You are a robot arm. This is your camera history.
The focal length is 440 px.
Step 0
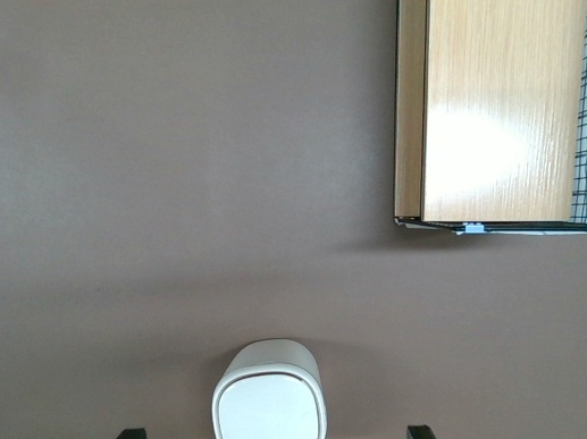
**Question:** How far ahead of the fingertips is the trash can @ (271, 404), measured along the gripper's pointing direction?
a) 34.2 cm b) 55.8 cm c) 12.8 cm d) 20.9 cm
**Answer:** a) 34.2 cm

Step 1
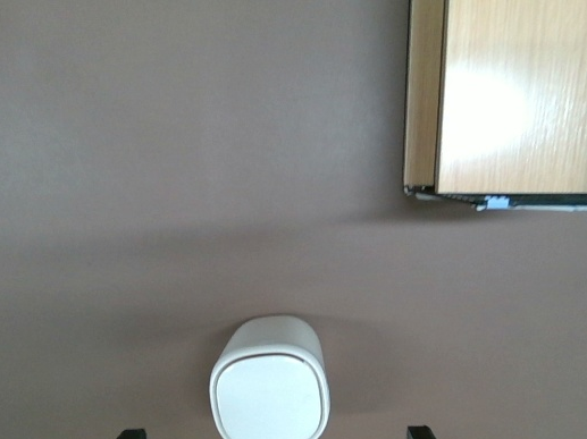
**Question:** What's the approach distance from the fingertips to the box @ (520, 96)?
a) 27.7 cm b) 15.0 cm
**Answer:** a) 27.7 cm

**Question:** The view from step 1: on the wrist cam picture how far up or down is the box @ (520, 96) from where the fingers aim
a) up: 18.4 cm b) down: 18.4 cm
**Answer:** a) up: 18.4 cm

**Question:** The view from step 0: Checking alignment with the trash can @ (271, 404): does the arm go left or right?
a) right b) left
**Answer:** b) left

